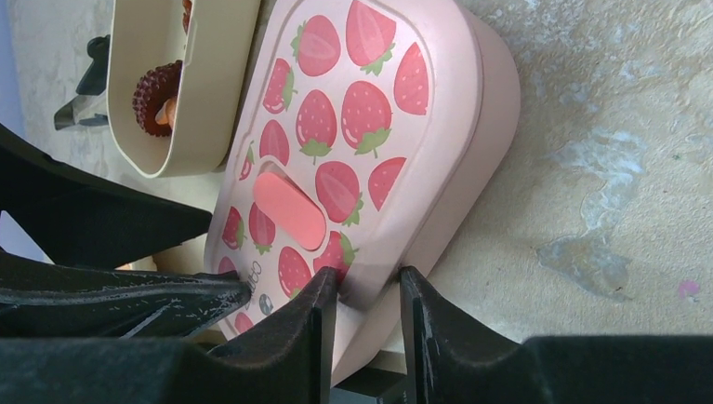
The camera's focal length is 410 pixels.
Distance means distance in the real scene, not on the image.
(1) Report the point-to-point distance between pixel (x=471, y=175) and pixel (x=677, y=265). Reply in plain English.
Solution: ~7.1 cm
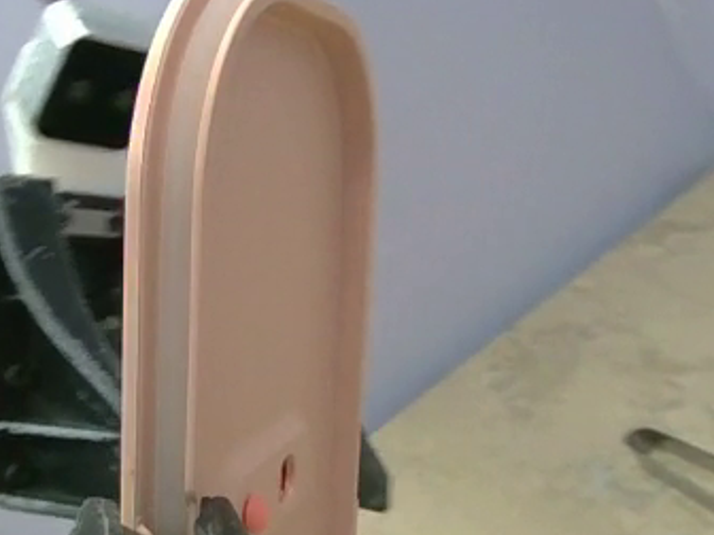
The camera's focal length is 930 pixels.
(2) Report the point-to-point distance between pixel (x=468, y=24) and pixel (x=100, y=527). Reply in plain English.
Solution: ~74.1 cm
